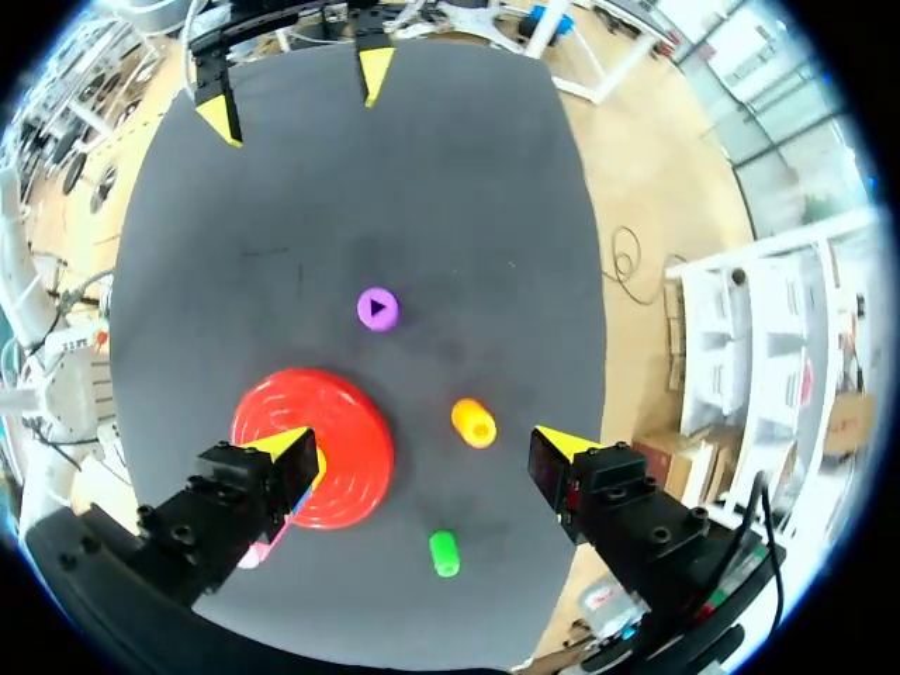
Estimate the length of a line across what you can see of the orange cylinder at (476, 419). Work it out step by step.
Actual size ≈ 3.0 cm
Endpoints: (461, 435), (486, 410)
Size in pixels = √((486 - 461)² + (435 - 410)²) = 35 px
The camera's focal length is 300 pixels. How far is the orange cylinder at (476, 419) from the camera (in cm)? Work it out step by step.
Depth = focal length × actual size / size in pixels = 300 × 3.0 / 35 = 25.7 cm
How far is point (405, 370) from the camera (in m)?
0.281
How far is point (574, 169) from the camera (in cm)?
30.3
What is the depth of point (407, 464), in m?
0.278
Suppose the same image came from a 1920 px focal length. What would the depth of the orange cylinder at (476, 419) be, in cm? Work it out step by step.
Depth = focal length × actual size / size in pixels = 1920 × 3.0 / 35 = 164.6 cm
